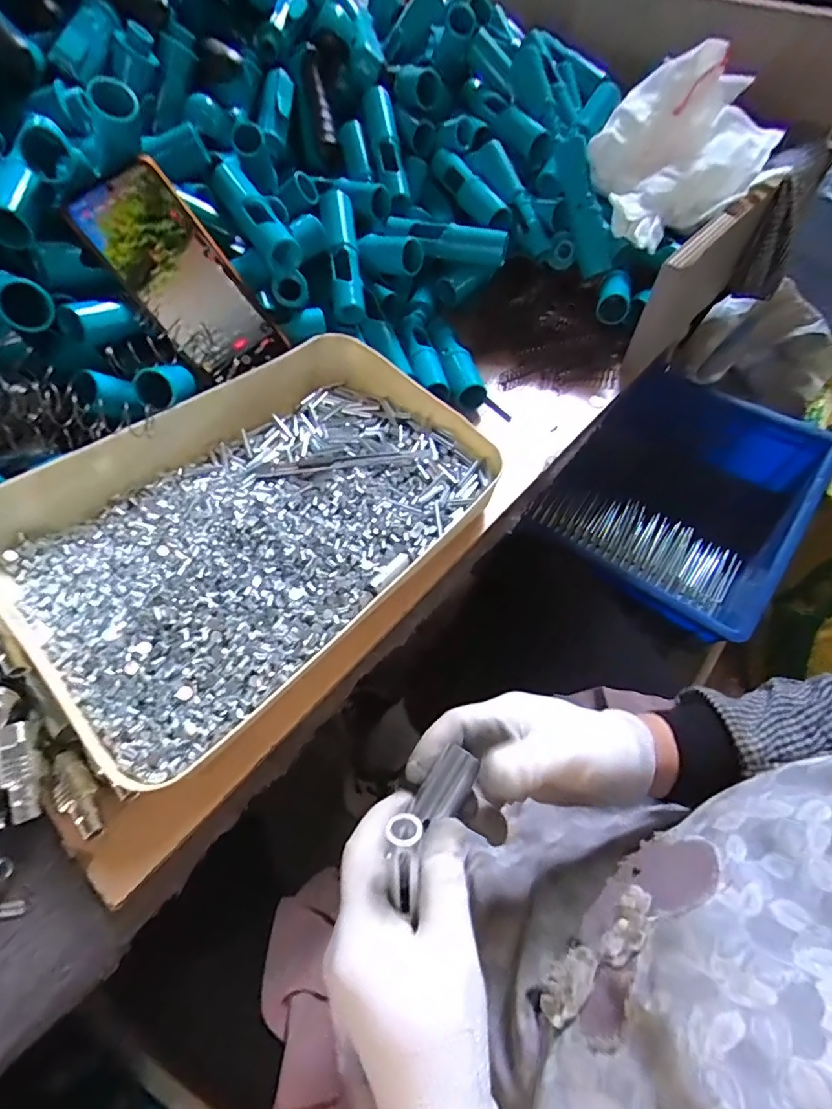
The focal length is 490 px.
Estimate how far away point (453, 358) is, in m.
0.479
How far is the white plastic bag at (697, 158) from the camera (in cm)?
49.7
